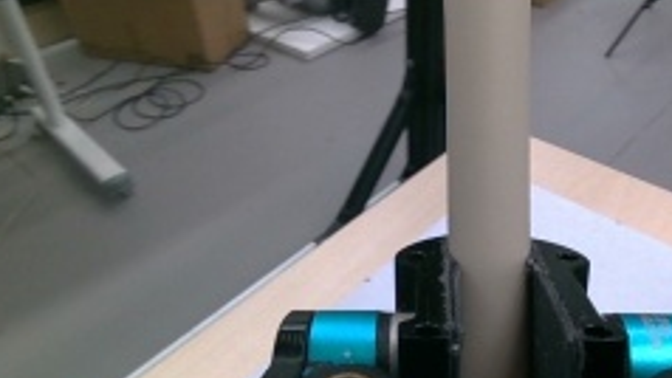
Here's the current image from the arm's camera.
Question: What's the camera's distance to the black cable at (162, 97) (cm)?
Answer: approx. 194.0 cm

